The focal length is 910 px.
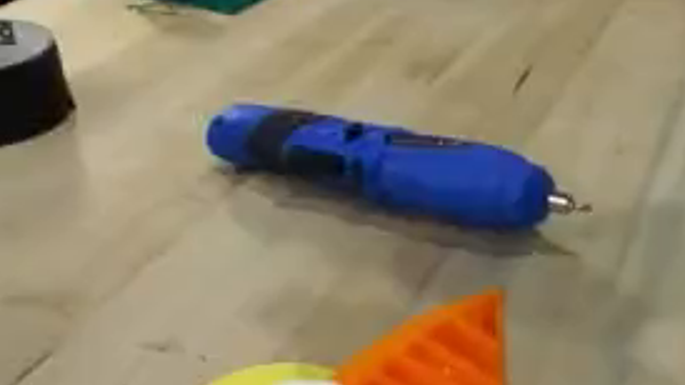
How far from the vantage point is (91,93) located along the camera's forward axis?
67.0 cm

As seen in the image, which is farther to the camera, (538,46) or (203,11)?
(203,11)

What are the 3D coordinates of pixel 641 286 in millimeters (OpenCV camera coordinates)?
(156, 48, 458)

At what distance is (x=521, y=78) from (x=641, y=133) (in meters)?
0.114

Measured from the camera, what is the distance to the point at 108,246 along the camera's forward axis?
19.99 inches

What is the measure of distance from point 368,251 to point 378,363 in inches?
12.98

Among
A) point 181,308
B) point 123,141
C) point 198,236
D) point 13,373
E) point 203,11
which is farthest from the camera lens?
point 203,11

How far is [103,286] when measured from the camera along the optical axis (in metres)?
0.477

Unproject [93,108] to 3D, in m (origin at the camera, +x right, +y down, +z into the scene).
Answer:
(-0.161, -0.054, 0.651)

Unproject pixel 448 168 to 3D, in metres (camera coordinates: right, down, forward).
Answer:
(0.058, -0.013, 0.493)

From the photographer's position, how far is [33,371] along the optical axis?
16.73 inches

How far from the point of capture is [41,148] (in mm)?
603

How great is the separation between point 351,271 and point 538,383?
0.408ft

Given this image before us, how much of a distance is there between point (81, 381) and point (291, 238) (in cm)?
13.8

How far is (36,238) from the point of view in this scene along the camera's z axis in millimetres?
517

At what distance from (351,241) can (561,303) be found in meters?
0.122

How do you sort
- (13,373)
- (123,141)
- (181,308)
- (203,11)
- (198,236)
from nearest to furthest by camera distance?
(13,373), (181,308), (198,236), (123,141), (203,11)

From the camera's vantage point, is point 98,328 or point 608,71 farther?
point 608,71

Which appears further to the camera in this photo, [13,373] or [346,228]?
[346,228]

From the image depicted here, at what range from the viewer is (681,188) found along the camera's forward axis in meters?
0.542

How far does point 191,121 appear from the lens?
0.634 meters

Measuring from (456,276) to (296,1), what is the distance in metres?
0.420

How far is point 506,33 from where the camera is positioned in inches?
30.02
